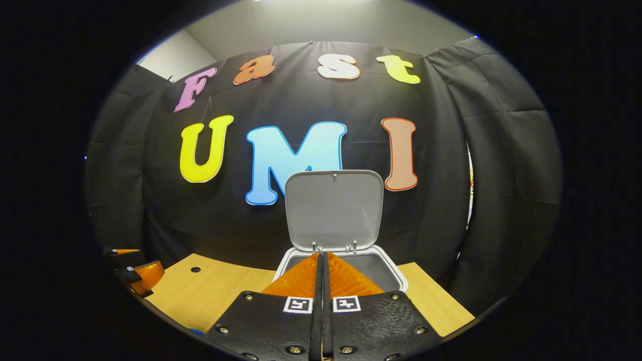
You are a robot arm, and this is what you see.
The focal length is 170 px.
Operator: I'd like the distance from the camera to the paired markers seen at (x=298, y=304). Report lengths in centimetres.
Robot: 6 cm
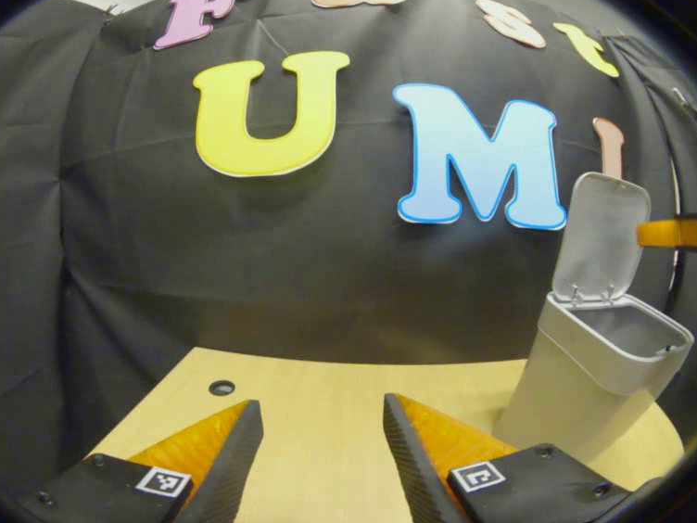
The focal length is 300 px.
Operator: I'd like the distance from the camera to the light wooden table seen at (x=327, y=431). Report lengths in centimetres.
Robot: 44 cm
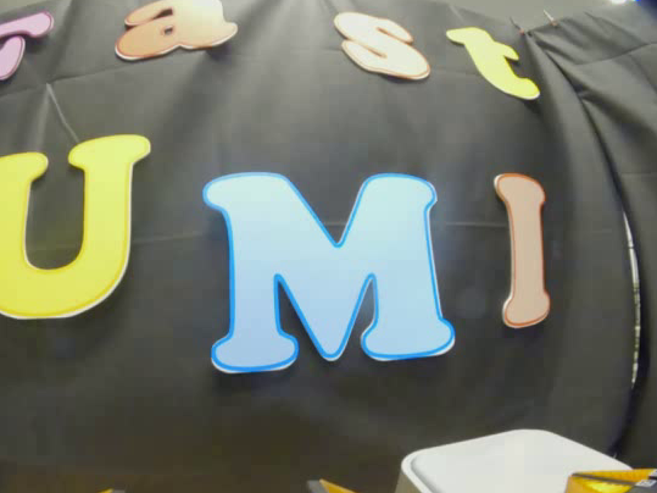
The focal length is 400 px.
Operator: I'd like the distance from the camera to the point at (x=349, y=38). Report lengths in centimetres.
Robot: 71 cm
